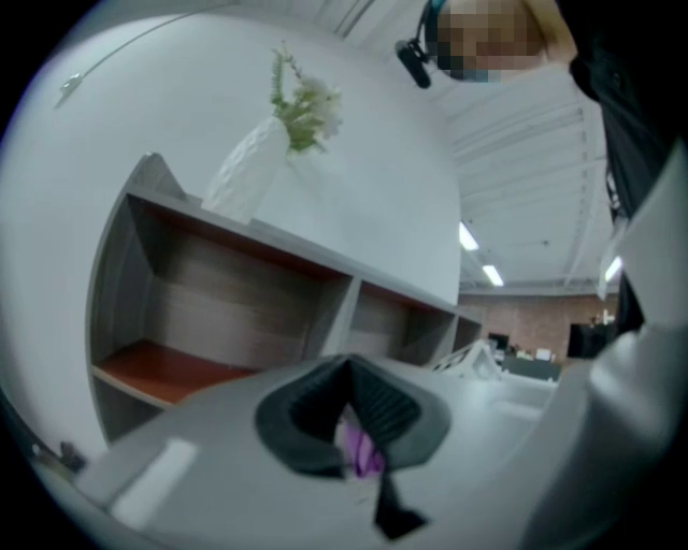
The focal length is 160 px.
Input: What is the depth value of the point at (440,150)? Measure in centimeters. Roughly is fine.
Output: Around 69 centimeters.
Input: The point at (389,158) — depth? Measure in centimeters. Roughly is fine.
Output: It's roughly 45 centimeters from the lens.
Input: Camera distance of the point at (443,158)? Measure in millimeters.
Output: 695 millimeters from the camera.
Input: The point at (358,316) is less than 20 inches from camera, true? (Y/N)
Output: Y
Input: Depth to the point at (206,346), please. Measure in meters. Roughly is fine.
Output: 0.21 meters, roughly.
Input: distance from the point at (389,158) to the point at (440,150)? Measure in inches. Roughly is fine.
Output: Roughly 21 inches in a straight line.
